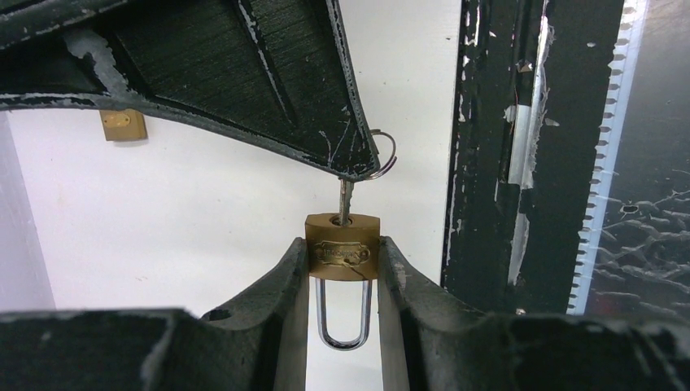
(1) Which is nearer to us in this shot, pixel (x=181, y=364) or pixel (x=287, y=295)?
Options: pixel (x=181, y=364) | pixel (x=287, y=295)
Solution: pixel (x=181, y=364)
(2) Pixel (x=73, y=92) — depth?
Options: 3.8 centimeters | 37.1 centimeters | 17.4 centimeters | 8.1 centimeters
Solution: 8.1 centimeters
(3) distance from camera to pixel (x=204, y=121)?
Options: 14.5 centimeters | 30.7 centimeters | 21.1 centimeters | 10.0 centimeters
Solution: 10.0 centimeters
